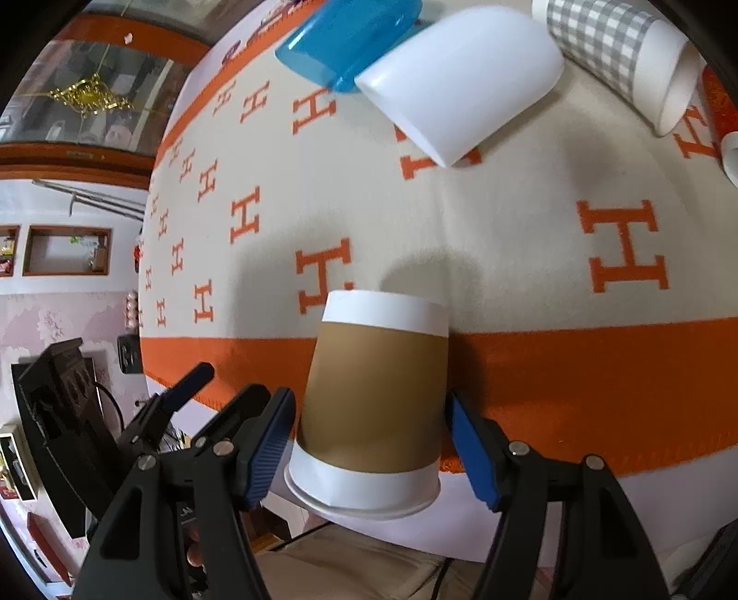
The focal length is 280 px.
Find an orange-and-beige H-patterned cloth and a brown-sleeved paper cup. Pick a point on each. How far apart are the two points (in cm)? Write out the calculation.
Orange-and-beige H-patterned cloth: pixel (577, 246), depth ~ 9.9 cm
Brown-sleeved paper cup: pixel (367, 444), depth ~ 9.0 cm
Difference in the image plane ~ 12.1 cm
Depth difference = 9.9 - 9.0 = 0.9 cm
Straight-line distance = sqrt(difference in the image plane**2 + depth difference**2) = sqrt(12.1**2 + 0.9**2) = 12.1 cm
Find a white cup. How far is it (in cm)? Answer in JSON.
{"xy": [452, 84], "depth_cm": 7.8}
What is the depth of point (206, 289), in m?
0.258
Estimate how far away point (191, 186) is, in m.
0.293
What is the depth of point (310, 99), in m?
0.180
